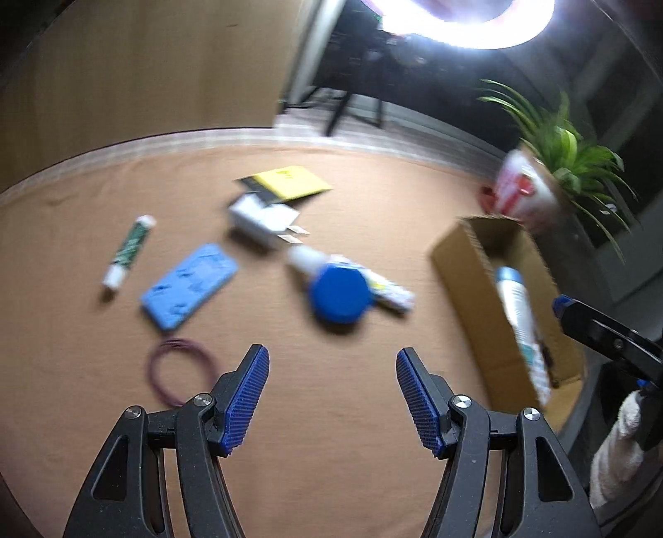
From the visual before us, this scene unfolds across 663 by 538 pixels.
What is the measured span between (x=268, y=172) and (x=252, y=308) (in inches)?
5.78

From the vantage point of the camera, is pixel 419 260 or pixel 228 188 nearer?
pixel 228 188

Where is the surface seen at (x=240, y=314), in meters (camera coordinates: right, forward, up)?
(-0.070, 0.185, -0.024)

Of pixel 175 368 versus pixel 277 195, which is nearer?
pixel 175 368

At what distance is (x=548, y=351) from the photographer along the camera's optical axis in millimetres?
269

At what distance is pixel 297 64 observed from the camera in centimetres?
30.4

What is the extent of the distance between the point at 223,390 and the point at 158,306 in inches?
4.76

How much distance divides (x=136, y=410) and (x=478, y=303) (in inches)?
10.60

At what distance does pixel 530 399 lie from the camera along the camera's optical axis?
0.551 ft

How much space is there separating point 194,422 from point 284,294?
148mm

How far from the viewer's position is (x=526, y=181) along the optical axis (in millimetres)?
295

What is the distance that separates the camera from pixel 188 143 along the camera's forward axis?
252 mm

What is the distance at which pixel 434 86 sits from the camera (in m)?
0.441

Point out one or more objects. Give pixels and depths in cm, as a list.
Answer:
- white box [260,221]: 20.2 cm
- green-white tube [130,250]: 16.0 cm
- white tube [392,290]: 22.9 cm
- blue flat case [189,285]: 17.4 cm
- small white bottle [300,260]: 21.0 cm
- cardboard box [463,282]: 24.0 cm

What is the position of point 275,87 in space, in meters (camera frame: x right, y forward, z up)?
(-0.077, 0.264, 0.261)

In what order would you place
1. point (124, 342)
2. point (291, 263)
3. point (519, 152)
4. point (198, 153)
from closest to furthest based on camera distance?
point (124, 342), point (291, 263), point (198, 153), point (519, 152)

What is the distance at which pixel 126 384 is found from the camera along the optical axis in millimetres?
129

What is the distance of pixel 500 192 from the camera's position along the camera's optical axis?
36.2 centimetres
